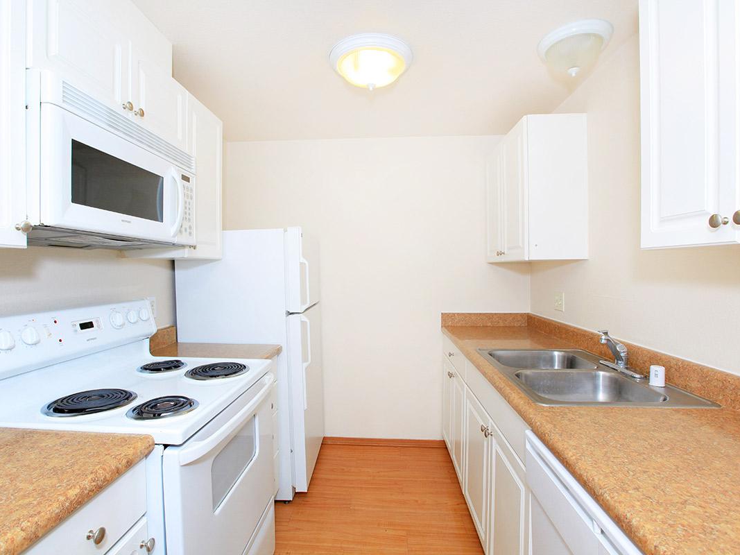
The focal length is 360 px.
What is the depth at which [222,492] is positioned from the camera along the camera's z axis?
1.20 meters

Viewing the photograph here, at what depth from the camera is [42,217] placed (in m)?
0.92

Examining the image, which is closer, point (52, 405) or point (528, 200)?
point (52, 405)

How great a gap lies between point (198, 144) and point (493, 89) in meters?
1.63

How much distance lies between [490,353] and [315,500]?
53.3 inches

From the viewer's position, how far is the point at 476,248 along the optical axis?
9.10 ft

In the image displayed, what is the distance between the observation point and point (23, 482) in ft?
2.31

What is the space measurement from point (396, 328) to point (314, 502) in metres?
1.28

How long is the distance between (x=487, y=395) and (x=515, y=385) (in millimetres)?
265

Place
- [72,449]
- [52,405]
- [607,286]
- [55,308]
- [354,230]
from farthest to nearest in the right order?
[354,230] → [607,286] → [55,308] → [52,405] → [72,449]

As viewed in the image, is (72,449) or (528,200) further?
(528,200)

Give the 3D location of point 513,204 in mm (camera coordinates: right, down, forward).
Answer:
(853, -435, 2160)

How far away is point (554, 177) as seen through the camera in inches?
78.1

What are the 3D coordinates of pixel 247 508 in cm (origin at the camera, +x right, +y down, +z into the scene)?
(-47, 88, 136)

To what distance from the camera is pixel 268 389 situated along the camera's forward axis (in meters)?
1.62

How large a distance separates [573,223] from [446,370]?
49.1 inches

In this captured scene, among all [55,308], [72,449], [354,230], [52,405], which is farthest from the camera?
[354,230]

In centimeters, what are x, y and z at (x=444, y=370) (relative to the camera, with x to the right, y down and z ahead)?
(55, 68, 266)

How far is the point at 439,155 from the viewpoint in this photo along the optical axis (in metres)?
2.77

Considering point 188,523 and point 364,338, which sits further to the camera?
point 364,338

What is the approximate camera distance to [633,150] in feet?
5.24

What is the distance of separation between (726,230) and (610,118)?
117cm

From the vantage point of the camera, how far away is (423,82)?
1954 mm
